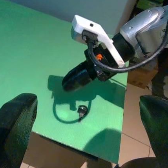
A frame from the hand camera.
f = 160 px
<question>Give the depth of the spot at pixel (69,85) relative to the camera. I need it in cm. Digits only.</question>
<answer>29.3</answer>
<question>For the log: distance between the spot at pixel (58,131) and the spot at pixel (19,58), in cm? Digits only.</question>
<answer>22.1</answer>
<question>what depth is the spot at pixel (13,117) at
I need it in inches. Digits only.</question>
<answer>2.6</answer>
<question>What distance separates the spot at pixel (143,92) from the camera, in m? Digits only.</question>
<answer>1.169</answer>
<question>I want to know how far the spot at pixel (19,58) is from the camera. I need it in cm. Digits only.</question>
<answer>40.4</answer>
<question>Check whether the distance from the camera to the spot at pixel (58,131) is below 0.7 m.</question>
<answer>Yes</answer>
